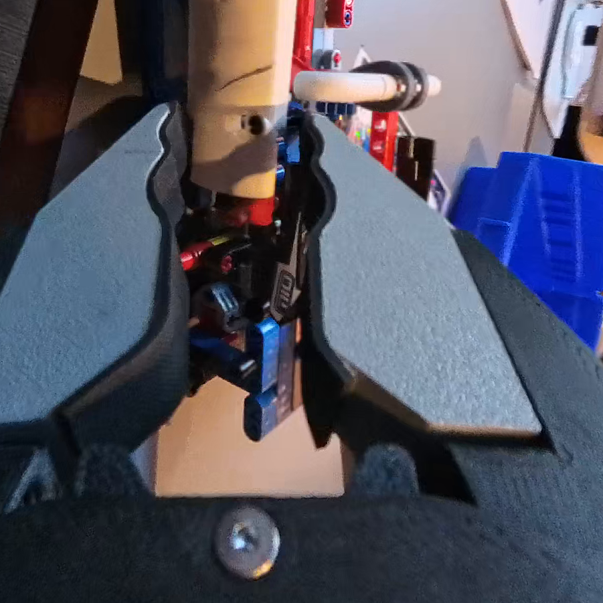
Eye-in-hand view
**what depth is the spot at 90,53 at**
13.3 centimetres.

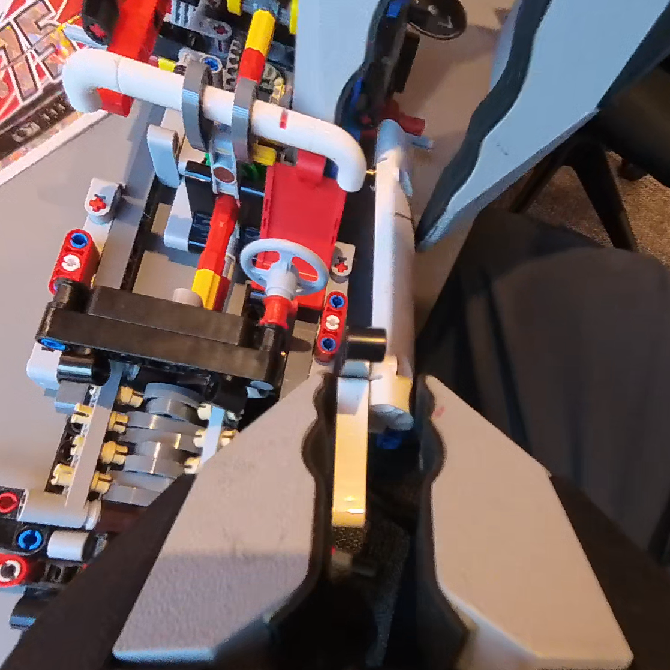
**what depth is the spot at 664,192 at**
123.4 centimetres.

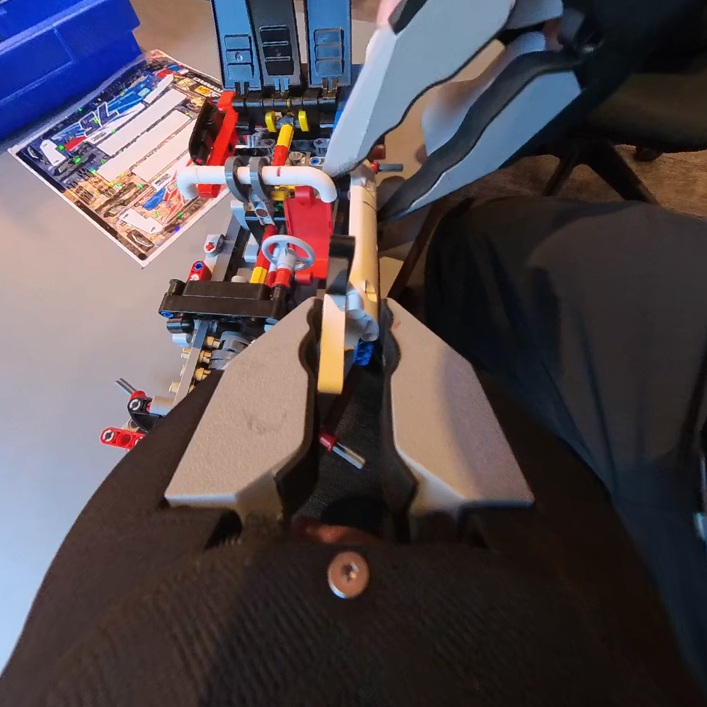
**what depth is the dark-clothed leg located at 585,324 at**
29.6 centimetres.

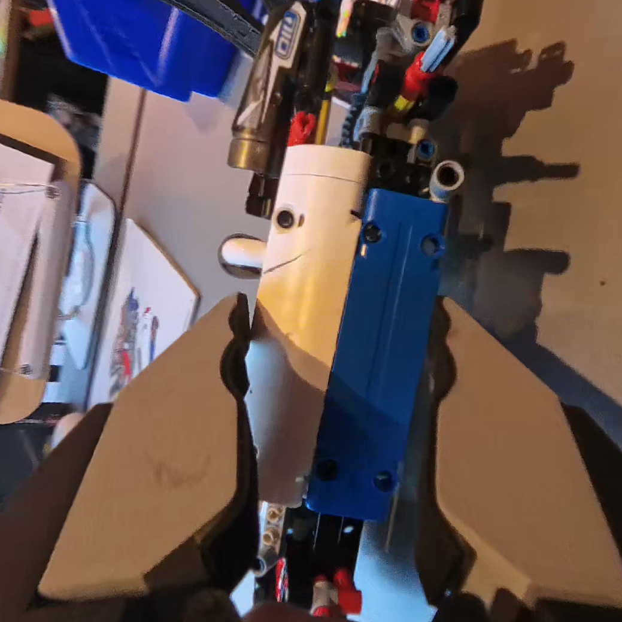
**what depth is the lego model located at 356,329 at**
12.8 centimetres.

